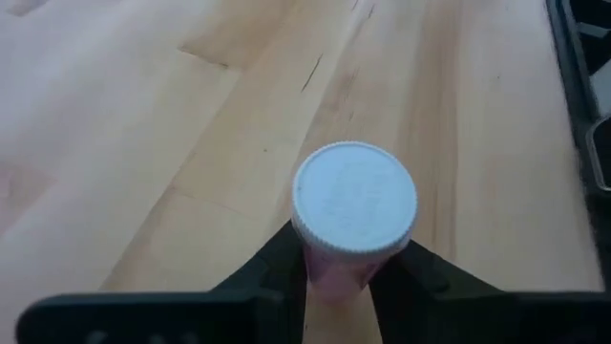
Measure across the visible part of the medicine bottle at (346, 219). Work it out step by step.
Actual size ≈ 2.6 cm
Endpoints: (299, 234), (417, 199)
Apparent size = sqrt((417 - 299)^2 + (234 - 199)^2) = 123 px
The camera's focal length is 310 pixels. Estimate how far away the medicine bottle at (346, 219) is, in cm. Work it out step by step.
Distance from the camera = focal length * actual size / apparent size = 310 * 2.6 / 123 = 6.6 cm
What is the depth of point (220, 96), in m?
0.163
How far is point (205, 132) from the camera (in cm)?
15.0
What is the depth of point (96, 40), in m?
0.173
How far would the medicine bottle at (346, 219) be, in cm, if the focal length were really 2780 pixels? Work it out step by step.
Distance from the camera = focal length * actual size / apparent size = 2780 * 2.6 / 123 = 58.8 cm
